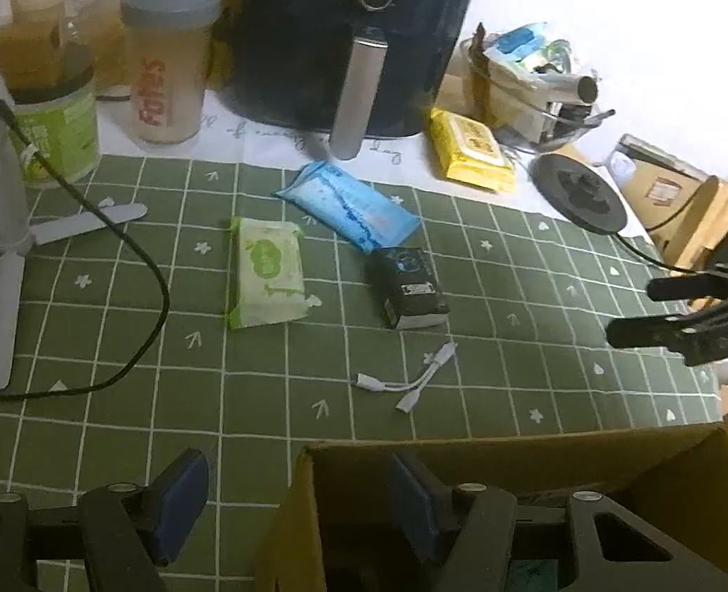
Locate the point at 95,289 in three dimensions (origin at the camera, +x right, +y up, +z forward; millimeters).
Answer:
(-213, 8, 380)

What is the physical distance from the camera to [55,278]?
0.374 m

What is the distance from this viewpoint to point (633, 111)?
974mm

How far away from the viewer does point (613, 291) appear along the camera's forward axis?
1.894 feet

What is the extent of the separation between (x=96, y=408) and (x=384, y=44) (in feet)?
1.301

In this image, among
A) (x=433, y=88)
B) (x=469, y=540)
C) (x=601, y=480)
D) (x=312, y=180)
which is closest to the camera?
(x=469, y=540)

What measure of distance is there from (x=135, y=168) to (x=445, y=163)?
1.106 feet

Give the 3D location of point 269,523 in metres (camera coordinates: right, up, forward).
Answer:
(-0.059, -0.147, 0.312)

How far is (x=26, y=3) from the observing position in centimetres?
31.6

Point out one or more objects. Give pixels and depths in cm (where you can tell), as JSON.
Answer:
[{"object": "white adapter cable", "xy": [442, 356]}, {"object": "cardboard box", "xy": [678, 479], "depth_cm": 27.8}, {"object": "blue pack", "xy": [346, 211], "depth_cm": 49.5}, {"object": "counter", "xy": [233, 408], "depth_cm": 35.6}, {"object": "black pack", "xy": [410, 288], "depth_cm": 43.9}, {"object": "green wipes pack", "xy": [269, 274], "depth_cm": 41.1}]

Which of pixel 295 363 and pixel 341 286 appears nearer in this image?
pixel 295 363

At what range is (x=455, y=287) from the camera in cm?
49.6

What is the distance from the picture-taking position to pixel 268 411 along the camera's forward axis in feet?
1.188

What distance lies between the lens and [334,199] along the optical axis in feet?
1.638

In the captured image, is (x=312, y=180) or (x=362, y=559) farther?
(x=312, y=180)

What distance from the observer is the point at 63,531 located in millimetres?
77

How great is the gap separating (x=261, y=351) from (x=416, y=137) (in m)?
0.382

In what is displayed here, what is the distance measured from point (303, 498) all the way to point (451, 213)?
43.9 centimetres
